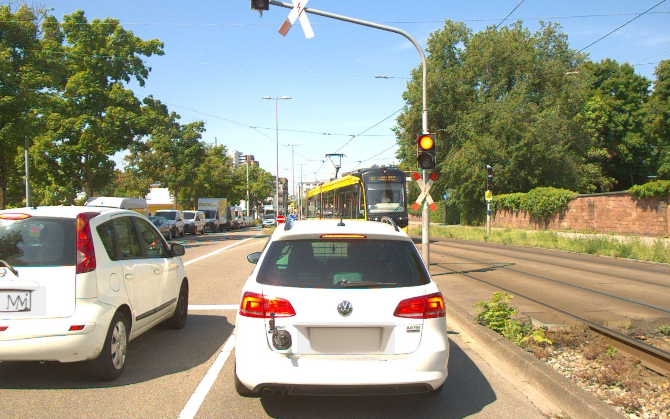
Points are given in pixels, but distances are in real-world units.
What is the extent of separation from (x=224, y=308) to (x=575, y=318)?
17.3 feet

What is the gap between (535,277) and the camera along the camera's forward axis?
13.0m

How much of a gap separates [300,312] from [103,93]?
31.2 m

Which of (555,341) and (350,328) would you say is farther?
(555,341)

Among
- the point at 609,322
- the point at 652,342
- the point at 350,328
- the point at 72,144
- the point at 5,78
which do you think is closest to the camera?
the point at 350,328

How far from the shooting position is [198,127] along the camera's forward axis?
55.7 metres

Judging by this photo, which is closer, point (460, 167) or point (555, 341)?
point (555, 341)

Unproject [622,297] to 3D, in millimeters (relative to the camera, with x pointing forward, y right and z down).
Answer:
(10013, 4626, 1342)

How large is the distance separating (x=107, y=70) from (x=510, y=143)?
106 feet

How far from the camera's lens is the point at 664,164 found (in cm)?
8010

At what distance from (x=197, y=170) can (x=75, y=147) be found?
72.6 feet

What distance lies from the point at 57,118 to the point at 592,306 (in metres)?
28.5

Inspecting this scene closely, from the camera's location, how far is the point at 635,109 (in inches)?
3124

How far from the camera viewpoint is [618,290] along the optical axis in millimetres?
10681

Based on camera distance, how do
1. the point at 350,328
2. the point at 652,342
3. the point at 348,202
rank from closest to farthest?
the point at 350,328 < the point at 652,342 < the point at 348,202

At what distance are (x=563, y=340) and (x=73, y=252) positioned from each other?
5.50 metres

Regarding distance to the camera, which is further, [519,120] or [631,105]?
[631,105]

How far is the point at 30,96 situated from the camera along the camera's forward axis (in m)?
24.4

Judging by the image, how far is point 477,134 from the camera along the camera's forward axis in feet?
187

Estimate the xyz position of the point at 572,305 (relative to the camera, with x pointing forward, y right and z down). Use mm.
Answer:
(9086, 3472, 1335)

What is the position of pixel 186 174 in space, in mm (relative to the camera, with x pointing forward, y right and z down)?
(54481, -13119, -2948)

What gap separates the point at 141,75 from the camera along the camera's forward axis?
34611 millimetres

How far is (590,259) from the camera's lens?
1782 cm
